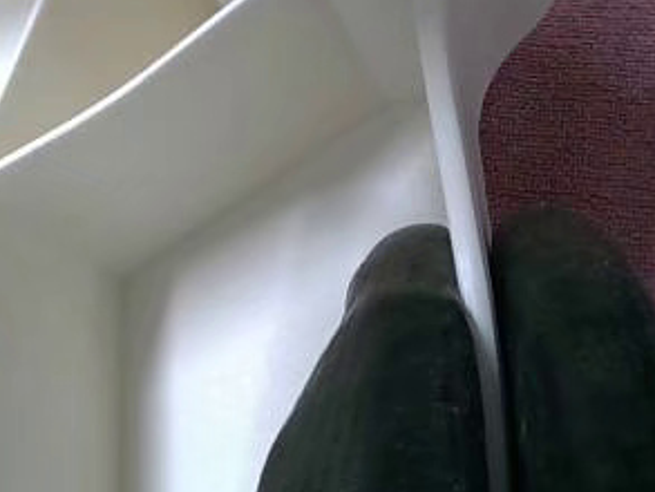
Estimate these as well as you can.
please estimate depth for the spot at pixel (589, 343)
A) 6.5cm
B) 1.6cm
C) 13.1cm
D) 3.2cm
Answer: A
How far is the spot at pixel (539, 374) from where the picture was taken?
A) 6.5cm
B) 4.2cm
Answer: A
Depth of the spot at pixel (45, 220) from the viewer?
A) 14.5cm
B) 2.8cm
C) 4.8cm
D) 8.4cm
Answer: A
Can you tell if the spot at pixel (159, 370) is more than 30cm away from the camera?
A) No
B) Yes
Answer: A
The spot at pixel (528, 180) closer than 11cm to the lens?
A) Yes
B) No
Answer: B
